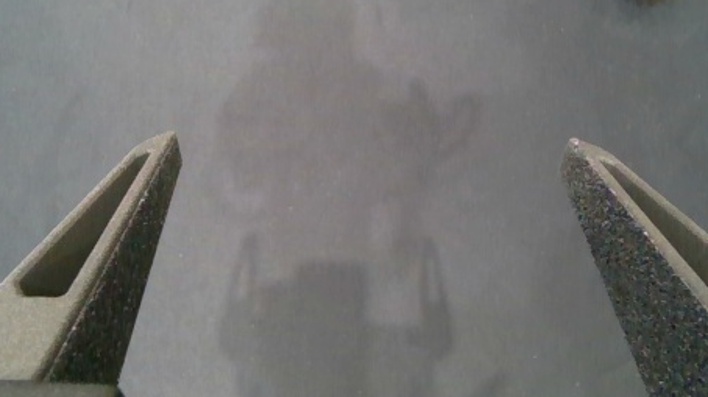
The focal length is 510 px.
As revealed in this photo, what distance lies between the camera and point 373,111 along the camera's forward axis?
308 mm

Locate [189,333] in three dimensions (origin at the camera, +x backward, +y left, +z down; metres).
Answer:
(-0.287, 0.094, 0.077)

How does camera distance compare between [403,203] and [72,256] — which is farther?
[403,203]

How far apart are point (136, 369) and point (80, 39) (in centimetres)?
20.1

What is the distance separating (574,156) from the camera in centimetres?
12.0

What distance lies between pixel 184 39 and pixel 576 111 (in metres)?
0.247

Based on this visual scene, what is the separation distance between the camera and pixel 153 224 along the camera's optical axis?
0.105m

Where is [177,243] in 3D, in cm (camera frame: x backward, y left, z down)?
(-29.2, 10.3, 2.6)

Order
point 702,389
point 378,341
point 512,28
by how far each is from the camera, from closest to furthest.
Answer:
1. point 702,389
2. point 378,341
3. point 512,28

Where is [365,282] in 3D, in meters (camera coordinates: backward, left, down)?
(-0.298, -0.006, 0.048)

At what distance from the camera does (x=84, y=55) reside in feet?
0.976

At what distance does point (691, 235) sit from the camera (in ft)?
0.309

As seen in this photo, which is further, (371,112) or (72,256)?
(371,112)

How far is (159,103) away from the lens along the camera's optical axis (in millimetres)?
298

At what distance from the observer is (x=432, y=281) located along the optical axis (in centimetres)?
30.0

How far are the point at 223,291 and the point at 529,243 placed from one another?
181mm

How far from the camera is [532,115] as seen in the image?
314 millimetres

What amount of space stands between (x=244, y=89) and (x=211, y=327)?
0.142m

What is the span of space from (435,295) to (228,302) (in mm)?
119

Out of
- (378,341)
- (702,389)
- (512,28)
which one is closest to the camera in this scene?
(702,389)

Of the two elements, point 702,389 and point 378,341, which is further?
point 378,341

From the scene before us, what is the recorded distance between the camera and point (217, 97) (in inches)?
11.87

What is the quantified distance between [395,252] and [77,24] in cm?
24.1
